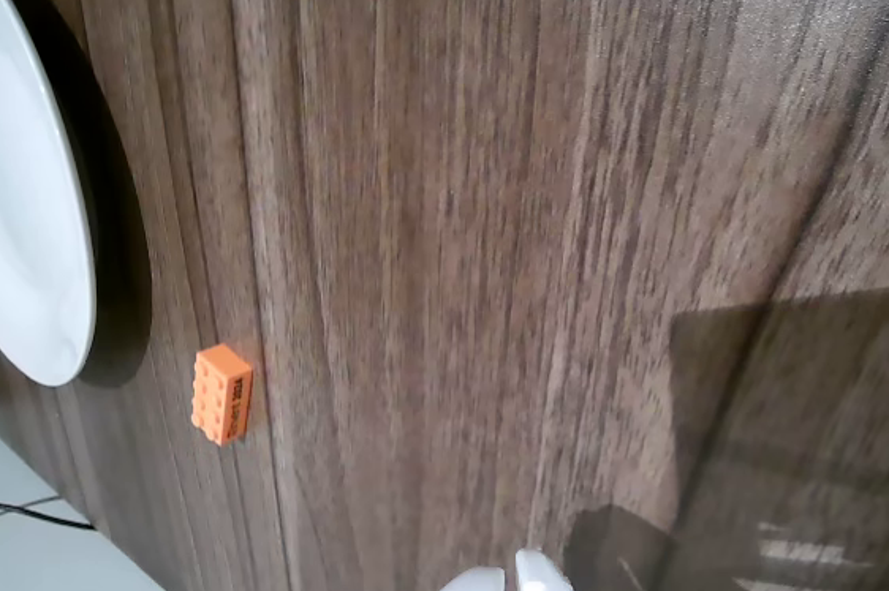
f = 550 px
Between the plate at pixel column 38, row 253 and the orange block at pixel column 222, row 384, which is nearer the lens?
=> the orange block
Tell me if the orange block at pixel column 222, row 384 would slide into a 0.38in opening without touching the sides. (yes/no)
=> no
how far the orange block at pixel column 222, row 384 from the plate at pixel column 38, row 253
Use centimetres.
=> around 15cm
